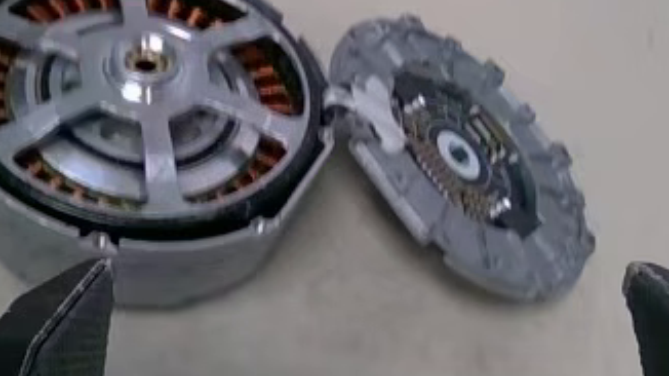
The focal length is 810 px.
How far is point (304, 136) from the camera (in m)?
0.181
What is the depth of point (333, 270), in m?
0.190
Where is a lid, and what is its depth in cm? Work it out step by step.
Pixel: (456, 151)
Edges: (354, 27), (567, 288)
Size in pixels = sqrt((567 - 354)^2 + (288 - 27)^2) = 337 px
Actual size ≈ 8.7 cm
Distance from the camera = focal length * actual size / size in pixels = 810 * 8.7 / 337 = 20.9 cm
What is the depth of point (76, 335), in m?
0.089
